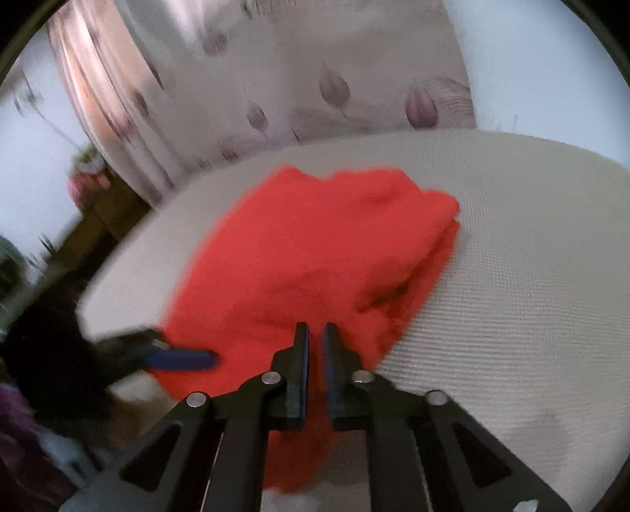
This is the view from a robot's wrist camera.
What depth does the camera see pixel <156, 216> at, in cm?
57.9 centimeters
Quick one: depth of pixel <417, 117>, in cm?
33.9 centimeters
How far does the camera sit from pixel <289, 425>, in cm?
6.1 centimeters
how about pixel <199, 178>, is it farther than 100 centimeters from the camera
no
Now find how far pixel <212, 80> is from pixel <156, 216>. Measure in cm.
40.5 centimeters
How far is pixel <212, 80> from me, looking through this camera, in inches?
16.3 inches
